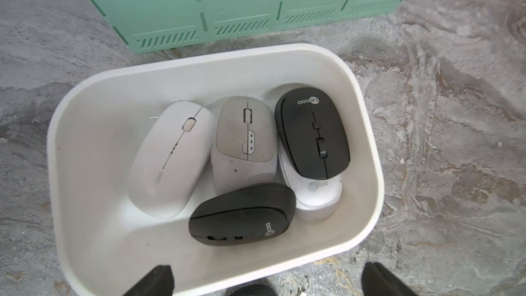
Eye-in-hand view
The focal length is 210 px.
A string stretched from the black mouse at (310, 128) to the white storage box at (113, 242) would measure 19.5cm.
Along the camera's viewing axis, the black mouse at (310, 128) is 18.7cm out.
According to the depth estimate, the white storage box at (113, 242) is 17.8cm from the camera.
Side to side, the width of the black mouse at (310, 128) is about 5.9cm.
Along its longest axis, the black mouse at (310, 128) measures 8.7cm.
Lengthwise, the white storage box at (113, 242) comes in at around 24.6cm.
